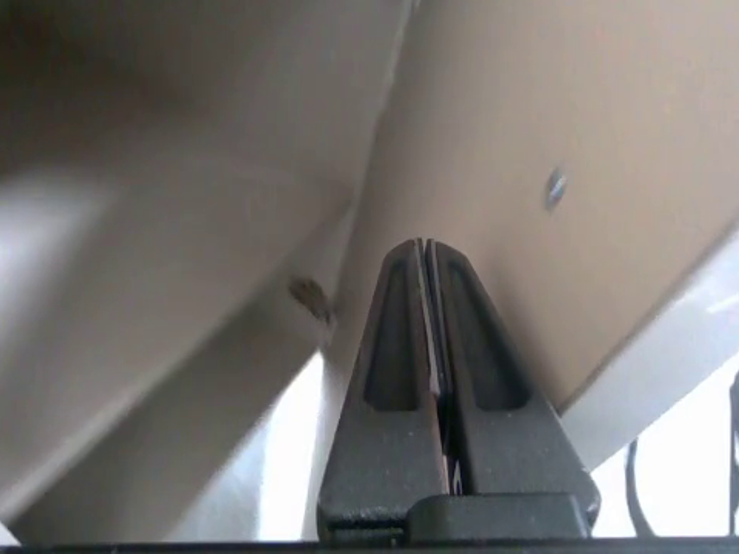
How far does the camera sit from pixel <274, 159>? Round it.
51 cm
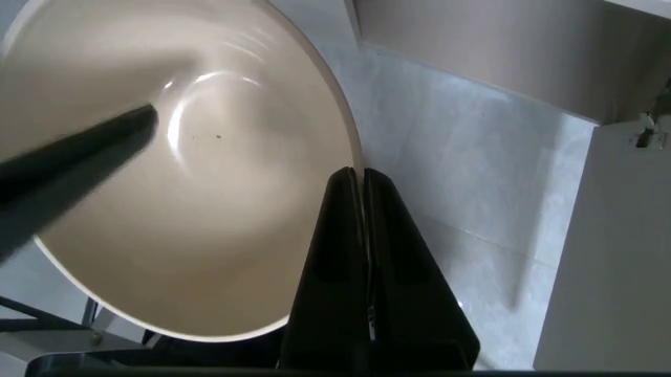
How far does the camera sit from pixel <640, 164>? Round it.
38 cm
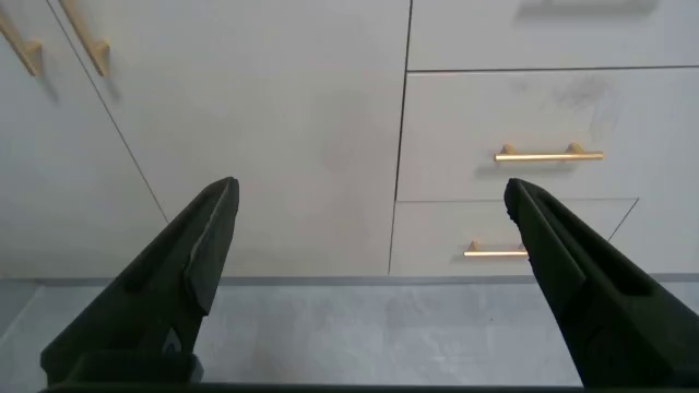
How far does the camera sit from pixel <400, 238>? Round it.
73 cm
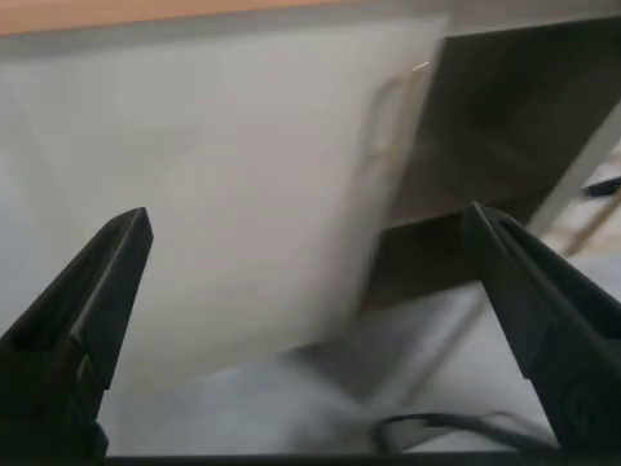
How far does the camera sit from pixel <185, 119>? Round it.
35 cm
